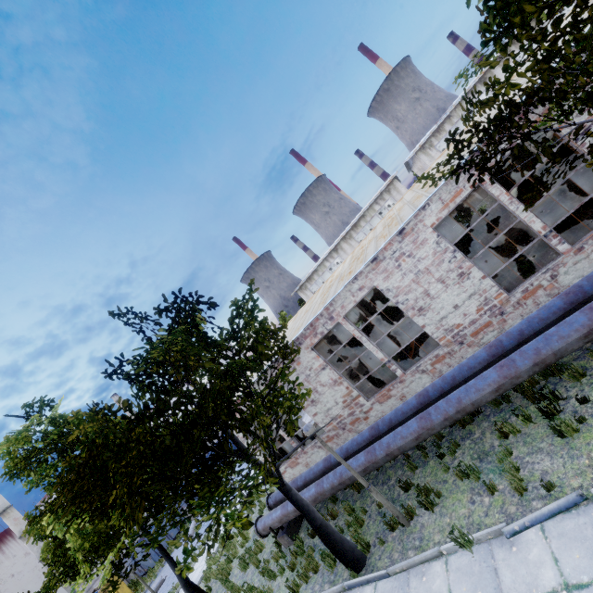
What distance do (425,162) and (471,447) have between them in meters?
27.3

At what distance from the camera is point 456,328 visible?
9930 mm

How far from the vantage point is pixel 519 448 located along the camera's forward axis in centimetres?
645

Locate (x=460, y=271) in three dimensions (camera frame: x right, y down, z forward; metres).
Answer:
(5.18, -0.78, 9.40)

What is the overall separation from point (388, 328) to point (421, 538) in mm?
15804

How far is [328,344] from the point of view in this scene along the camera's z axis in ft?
49.3

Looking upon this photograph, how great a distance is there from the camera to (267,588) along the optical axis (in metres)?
9.69

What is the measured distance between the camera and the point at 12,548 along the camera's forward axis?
231 feet

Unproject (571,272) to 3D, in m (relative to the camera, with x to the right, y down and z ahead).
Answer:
(7.83, -0.67, 8.45)

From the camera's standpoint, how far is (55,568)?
10.0m

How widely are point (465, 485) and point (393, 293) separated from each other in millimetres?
5669

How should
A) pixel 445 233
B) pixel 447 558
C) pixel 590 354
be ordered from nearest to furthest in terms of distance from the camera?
pixel 447 558
pixel 590 354
pixel 445 233

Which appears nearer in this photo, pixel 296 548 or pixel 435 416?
pixel 435 416

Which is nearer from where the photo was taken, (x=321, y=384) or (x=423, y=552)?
(x=423, y=552)

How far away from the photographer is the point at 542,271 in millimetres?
8750

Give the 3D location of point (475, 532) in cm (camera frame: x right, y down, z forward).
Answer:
(355, 468, 588)

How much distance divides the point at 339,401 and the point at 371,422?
4.93ft

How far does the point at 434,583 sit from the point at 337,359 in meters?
19.9

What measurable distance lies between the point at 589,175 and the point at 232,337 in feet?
57.8

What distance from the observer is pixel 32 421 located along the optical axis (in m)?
12.1

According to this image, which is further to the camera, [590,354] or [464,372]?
[464,372]

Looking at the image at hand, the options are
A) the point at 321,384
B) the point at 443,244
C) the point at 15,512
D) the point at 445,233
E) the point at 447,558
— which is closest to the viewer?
the point at 447,558

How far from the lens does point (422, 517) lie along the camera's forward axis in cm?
717
